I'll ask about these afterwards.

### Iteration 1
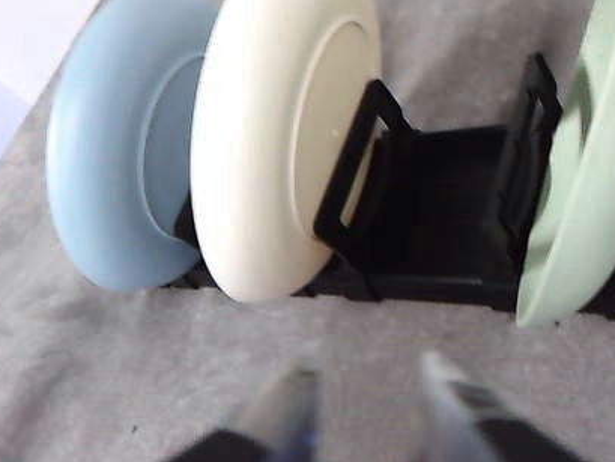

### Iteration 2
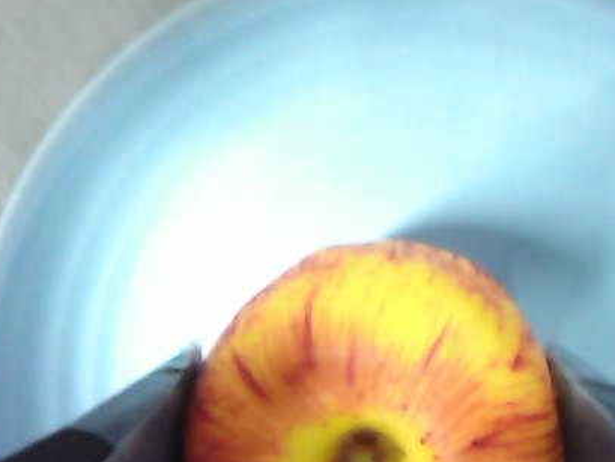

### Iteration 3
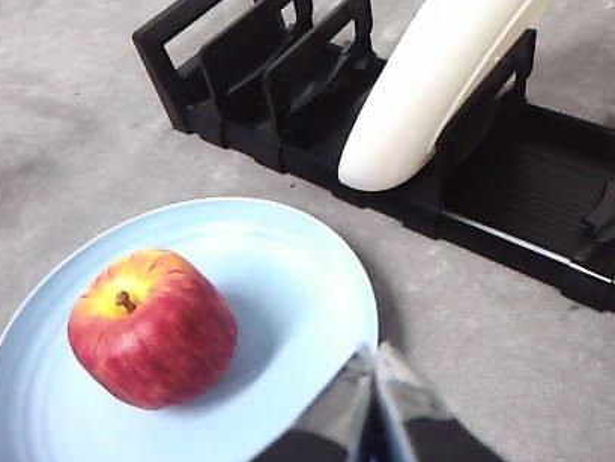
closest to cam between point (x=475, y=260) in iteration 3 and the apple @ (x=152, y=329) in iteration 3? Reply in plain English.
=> It looks like the apple @ (x=152, y=329) in iteration 3 is nearer.
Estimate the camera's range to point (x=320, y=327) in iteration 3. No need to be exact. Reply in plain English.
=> Depth: 36 cm.
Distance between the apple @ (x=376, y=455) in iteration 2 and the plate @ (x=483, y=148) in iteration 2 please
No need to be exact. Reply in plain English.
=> I'd say 9 cm.
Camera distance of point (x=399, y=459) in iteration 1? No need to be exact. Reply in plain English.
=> Approximately 35 cm.
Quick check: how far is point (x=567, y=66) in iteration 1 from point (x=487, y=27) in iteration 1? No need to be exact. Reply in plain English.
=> approx 8 cm
